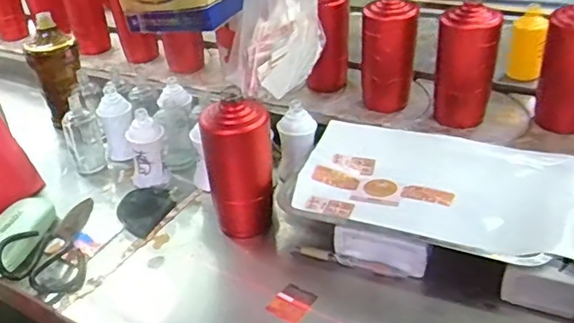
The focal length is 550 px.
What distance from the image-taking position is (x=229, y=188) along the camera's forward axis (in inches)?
27.28

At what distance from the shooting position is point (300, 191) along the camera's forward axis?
2.301 feet

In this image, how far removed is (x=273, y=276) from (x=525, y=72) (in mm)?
613

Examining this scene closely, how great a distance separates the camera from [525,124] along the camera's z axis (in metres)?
0.88

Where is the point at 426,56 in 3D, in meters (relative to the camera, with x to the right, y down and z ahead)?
(0.255, -0.194, 1.031)

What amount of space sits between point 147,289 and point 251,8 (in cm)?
36.3

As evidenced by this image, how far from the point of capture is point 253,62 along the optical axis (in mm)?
691

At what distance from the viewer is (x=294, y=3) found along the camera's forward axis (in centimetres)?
69.1

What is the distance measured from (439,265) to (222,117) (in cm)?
29.5

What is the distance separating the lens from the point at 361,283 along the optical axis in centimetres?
64.9

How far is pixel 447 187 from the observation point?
2.337ft

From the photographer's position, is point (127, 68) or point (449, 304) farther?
point (127, 68)

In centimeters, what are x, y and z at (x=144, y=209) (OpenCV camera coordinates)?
(-19.6, 6.5, 73.9)

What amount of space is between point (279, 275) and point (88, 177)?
0.39 m

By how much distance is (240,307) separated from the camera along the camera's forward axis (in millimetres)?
614

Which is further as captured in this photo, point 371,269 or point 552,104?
point 552,104

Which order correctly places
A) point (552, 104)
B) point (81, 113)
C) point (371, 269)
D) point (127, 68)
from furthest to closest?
1. point (127, 68)
2. point (552, 104)
3. point (81, 113)
4. point (371, 269)

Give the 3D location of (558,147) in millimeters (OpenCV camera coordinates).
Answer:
(401, -21, 852)

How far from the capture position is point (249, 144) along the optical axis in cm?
65.6

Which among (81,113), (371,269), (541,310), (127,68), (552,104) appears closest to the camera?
(541,310)

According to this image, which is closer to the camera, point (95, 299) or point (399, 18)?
point (95, 299)

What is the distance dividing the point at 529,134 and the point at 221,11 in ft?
1.74

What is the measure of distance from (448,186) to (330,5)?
36.3 centimetres
